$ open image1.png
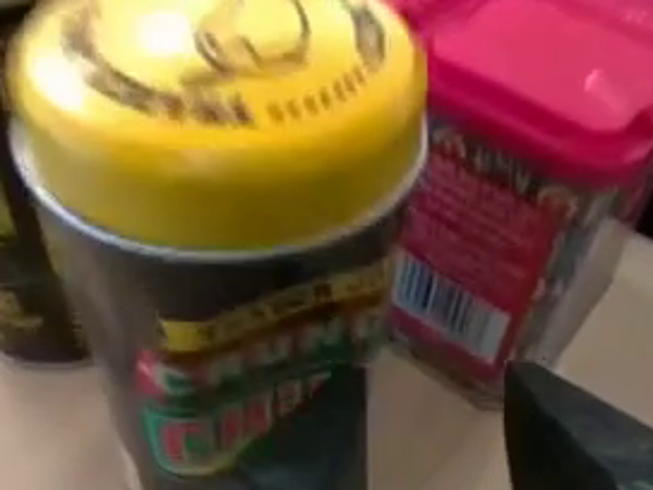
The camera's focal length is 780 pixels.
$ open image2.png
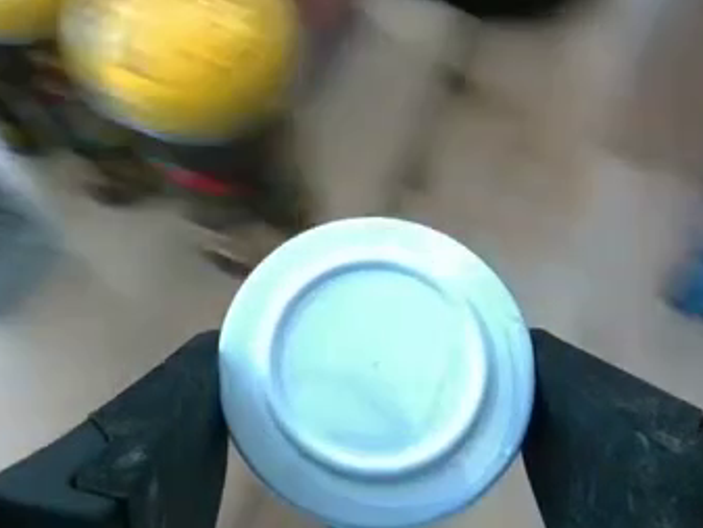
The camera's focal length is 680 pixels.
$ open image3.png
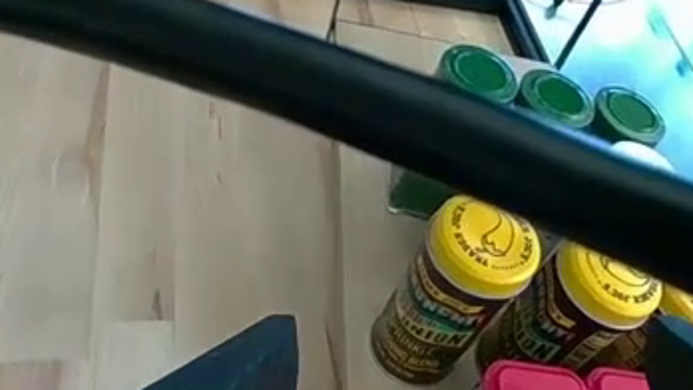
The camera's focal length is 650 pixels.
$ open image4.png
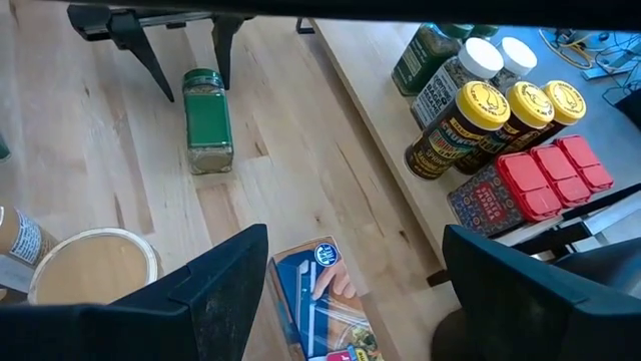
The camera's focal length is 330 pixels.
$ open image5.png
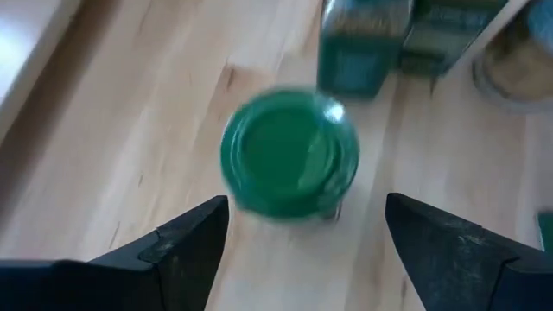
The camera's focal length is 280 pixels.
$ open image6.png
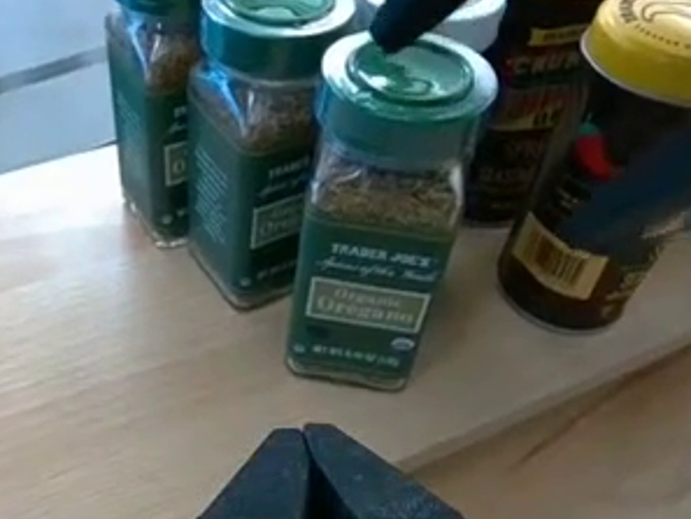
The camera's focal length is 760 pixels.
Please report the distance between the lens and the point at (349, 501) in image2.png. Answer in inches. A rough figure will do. about 4 inches
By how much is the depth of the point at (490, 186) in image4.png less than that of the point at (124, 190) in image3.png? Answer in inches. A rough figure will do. 5 inches
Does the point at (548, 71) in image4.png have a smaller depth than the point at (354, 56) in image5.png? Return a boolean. false
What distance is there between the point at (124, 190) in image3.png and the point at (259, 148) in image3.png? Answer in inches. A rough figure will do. about 4 inches
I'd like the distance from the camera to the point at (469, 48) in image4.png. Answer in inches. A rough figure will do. about 13 inches
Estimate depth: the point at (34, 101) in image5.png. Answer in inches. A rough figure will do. about 9 inches
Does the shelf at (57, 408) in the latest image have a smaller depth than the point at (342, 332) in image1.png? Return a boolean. false
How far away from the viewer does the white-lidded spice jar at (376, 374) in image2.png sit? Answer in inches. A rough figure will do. about 4 inches
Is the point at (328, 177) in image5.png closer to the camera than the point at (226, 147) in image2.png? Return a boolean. true
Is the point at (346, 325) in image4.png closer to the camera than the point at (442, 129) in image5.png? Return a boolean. false
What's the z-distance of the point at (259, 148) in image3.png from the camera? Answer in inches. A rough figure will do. about 19 inches
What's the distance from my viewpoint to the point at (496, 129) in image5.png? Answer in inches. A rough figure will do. about 7 inches
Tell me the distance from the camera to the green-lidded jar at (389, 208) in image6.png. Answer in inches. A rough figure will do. about 8 inches
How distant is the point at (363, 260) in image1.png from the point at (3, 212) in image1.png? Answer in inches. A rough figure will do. about 3 inches
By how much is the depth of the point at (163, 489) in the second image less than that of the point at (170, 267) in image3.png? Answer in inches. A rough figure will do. 13 inches
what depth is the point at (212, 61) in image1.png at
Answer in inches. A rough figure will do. about 3 inches
